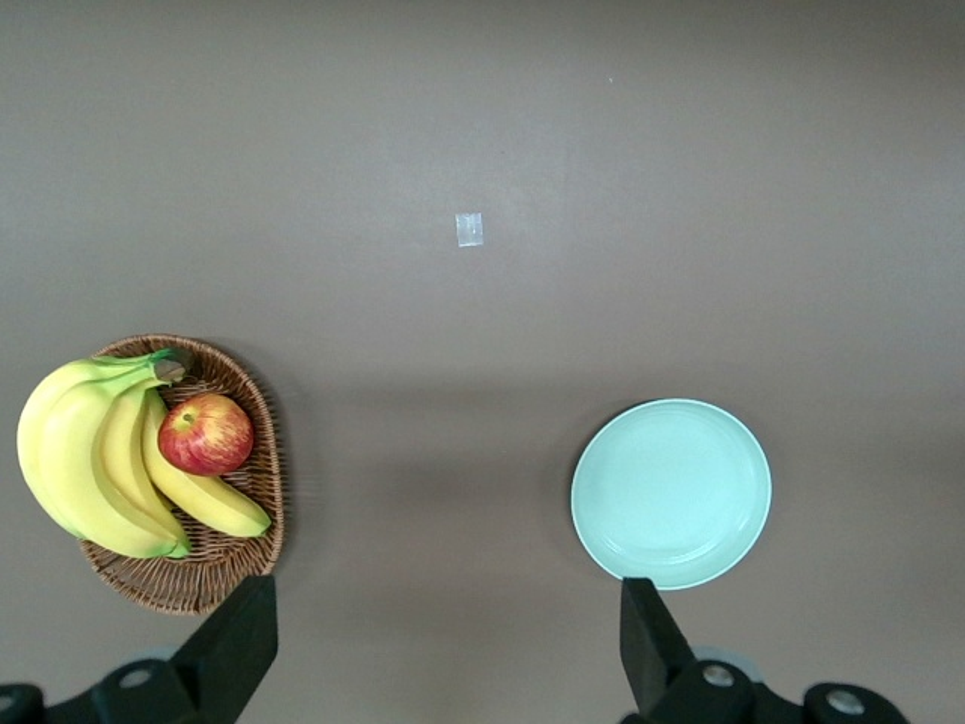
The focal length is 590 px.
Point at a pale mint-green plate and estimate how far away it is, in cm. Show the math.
Pixel: (671, 481)
Endpoints: (572, 494), (769, 494)
Apparent size = 769 - 572 = 197 px
Real size: about 19.5 cm
Distance from the camera = focal length * real size / apparent size = 590 * 19.5 / 197 = 58.4 cm
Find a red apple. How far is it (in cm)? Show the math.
Pixel: (205, 436)
Endpoints: (205, 392), (205, 474)
Apparent size = 474 - 392 = 82 px
Real size: about 7.3 cm
Distance from the camera = focal length * real size / apparent size = 590 * 7.3 / 82 = 52.5 cm
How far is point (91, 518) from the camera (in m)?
0.487
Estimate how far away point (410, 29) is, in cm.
52.5
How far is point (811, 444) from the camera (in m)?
0.591
